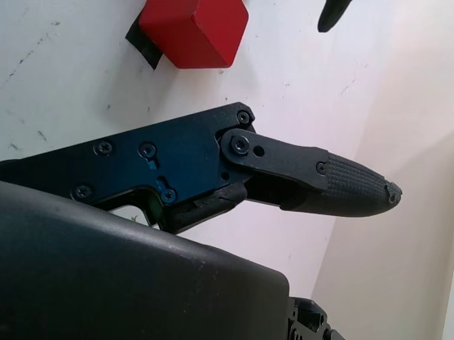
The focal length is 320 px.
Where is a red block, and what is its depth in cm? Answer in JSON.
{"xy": [199, 33], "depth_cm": 19.0}
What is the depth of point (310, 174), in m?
0.098
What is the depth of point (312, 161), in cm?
10.0
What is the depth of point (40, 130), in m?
0.166
